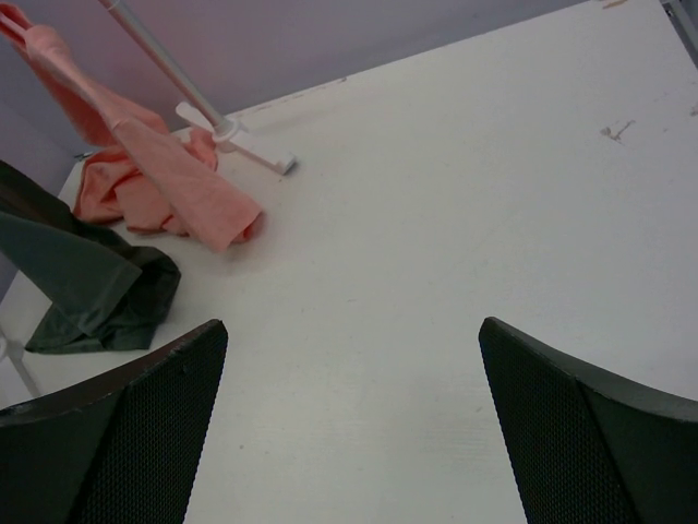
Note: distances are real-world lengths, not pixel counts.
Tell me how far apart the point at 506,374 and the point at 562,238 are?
353 millimetres

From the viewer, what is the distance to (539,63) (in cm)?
56.7

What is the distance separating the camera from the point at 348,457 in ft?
1.32

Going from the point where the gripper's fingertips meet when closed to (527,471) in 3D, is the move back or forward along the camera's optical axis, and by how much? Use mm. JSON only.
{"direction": "back", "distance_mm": 39}

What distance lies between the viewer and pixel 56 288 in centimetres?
50.8

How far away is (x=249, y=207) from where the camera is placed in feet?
1.86

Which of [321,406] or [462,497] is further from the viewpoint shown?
[321,406]

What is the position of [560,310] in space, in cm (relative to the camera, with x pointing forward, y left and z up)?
(39.7, -18.8, -3.9)

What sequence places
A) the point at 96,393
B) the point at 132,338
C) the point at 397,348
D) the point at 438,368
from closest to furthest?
the point at 96,393
the point at 438,368
the point at 397,348
the point at 132,338

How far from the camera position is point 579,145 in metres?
0.48

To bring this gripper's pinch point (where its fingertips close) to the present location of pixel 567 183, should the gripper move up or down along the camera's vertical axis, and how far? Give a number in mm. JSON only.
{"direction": "up", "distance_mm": 110}

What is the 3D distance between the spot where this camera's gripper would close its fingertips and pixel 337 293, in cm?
35.5

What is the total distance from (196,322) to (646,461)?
22.15 inches

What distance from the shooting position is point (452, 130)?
22.24 inches

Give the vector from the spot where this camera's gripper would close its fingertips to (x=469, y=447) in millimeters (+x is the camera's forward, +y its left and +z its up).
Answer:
(219, -98, -136)

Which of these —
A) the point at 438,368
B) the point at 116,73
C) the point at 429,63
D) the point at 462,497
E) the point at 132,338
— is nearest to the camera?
the point at 462,497

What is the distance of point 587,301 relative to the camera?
1.285 feet

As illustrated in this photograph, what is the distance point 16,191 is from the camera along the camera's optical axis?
0.48 meters

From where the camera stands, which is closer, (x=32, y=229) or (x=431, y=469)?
(x=431, y=469)

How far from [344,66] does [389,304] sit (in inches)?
18.55

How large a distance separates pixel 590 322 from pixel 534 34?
1.437ft

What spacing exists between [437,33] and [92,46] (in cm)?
59.7

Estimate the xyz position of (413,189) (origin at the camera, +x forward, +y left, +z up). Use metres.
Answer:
(0.539, -0.070, 0.099)

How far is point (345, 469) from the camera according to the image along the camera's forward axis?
39.7cm

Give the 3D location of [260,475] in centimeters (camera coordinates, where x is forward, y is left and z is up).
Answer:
(42.6, 9.8, -20.7)

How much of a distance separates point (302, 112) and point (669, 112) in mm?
506
